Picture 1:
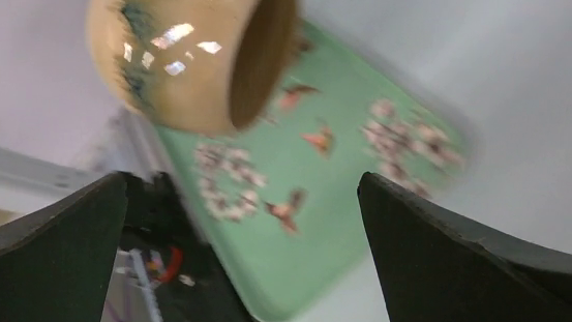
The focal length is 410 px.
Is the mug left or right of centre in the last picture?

left

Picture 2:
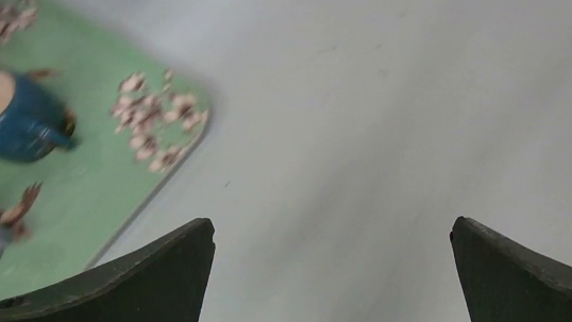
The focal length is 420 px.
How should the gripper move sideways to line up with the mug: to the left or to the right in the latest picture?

left

